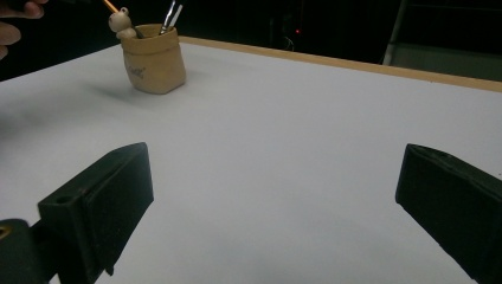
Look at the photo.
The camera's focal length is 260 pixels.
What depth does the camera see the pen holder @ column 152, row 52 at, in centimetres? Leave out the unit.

32.4

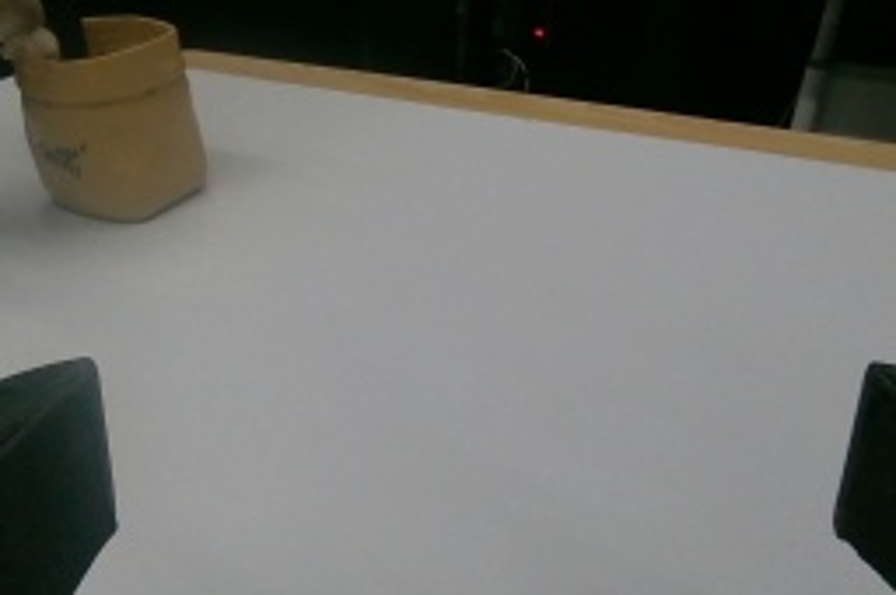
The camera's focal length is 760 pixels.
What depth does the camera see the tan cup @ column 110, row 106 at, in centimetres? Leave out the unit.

32.8

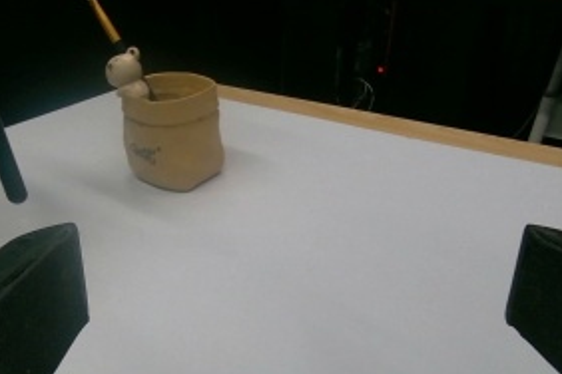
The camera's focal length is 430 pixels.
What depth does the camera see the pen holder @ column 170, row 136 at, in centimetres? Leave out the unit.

32.4

